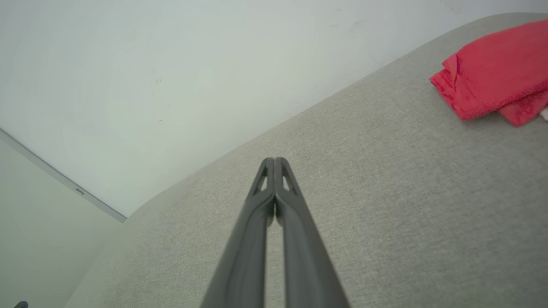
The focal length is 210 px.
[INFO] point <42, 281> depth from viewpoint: 828 millimeters.
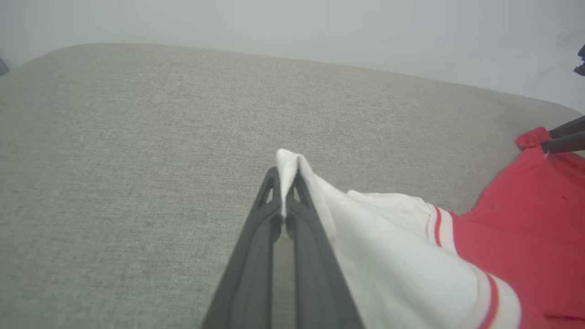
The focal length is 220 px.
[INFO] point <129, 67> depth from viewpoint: 278 millimeters.
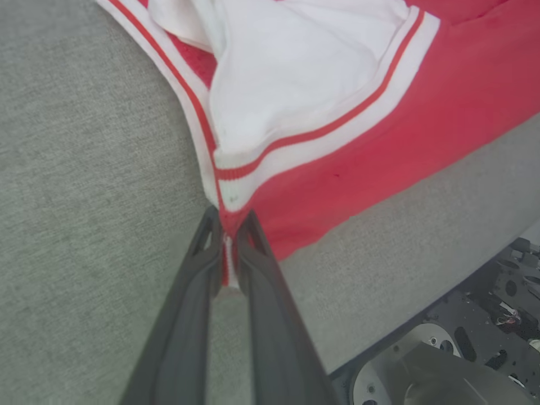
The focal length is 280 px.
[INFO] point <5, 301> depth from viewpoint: 108 millimeters.
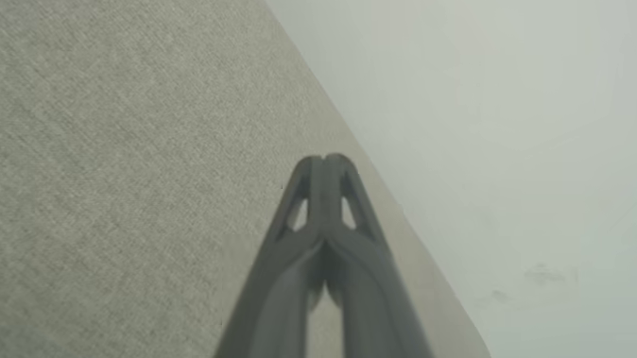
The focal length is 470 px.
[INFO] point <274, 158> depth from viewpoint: 308 millimeters.
